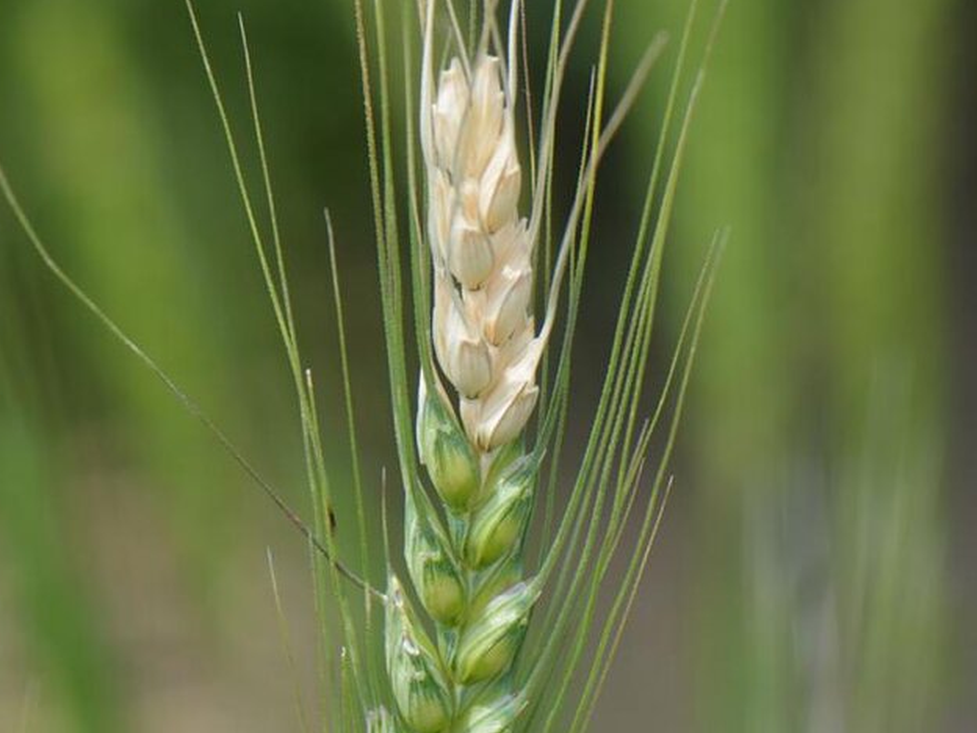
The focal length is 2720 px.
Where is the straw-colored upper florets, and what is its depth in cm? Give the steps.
Position in the image: (479, 256)
Opposite edges: (459, 61), (493, 450)
Size in the image = √((493 - 459)² + (450 - 61)²) = 390 px
Actual size ≈ 3.0 cm
Distance from the camera = focal length × actual size / size in the image = 2720 × 3.0 / 390 = 20.9 cm
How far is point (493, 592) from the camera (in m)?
0.213
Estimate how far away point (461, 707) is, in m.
0.215
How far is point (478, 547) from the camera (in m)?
0.212
